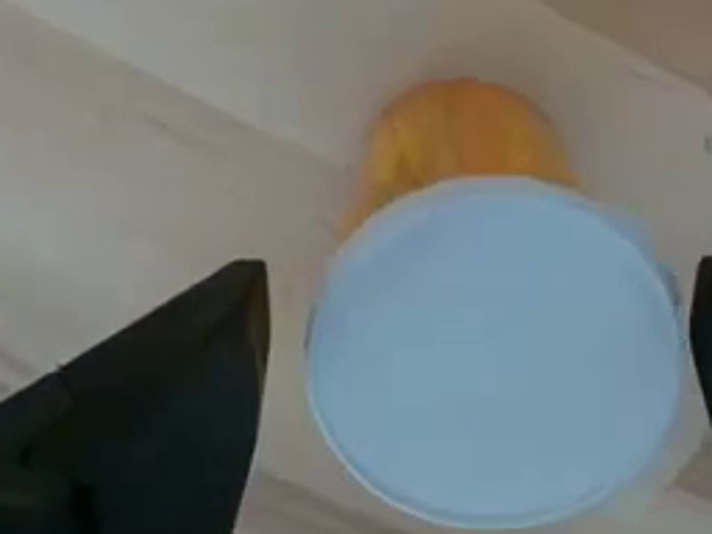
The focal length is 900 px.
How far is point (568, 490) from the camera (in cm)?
10.7
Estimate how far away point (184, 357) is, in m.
0.077
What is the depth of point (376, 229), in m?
0.100
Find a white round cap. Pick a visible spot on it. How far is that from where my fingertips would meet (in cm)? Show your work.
Where the fingertips would meet: pixel (484, 295), depth ≈ 10.9 cm
White round cap: pixel (496, 349), depth ≈ 10.3 cm
Forward = object depth - fingertip depth = 10.3 - 10.9 = -0.6 cm
Right of the fingertips ≈ 0.1 cm
Down from the fingertips ≈ 0.5 cm
Straight-line distance = √(forward² + right² + down²) = √((-0.6)² + 0.1² + 0.5²) = 0.8 cm
